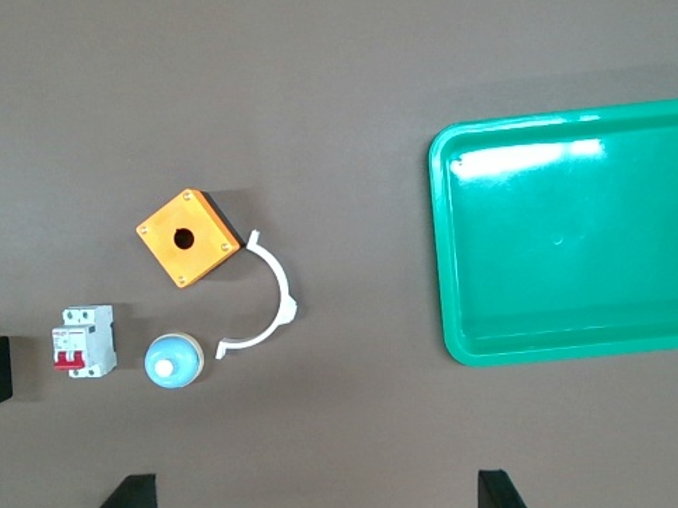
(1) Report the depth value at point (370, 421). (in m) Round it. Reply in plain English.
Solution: Point (370, 421) lies at roughly 0.63 meters from the camera.
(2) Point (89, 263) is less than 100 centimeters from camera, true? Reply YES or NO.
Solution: YES
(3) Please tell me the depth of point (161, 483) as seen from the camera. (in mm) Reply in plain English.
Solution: The range from the camera to point (161, 483) is 652 millimeters.
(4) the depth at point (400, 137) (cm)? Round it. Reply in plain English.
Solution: Point (400, 137) appears at a camera distance of 60 centimeters.
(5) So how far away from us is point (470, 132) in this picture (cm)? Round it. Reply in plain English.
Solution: The range from the camera to point (470, 132) is 57 centimeters.
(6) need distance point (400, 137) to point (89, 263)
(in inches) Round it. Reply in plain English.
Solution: A string stretched from point (400, 137) to point (89, 263) would measure 15 inches.
